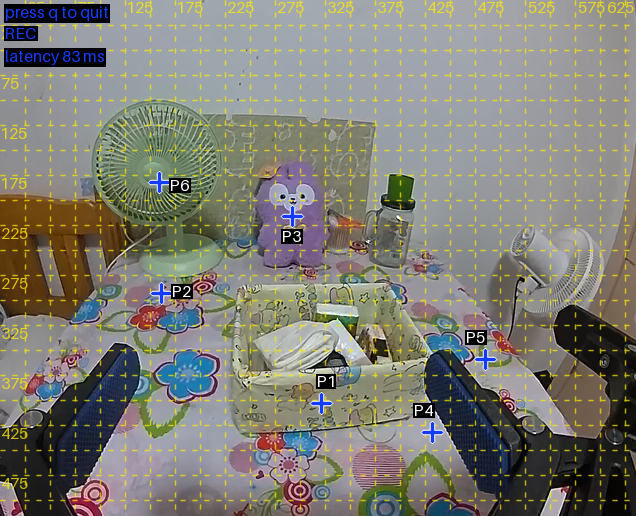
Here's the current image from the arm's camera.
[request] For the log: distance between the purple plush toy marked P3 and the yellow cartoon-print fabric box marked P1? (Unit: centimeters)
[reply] 42.2
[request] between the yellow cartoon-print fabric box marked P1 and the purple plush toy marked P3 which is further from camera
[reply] purple plush toy
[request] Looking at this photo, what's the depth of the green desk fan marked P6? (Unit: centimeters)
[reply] 48.8
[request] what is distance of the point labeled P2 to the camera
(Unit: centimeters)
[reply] 55.1
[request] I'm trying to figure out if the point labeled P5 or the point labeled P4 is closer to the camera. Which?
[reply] point labeled P4
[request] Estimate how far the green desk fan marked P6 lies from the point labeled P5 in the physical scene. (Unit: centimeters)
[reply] 57.4
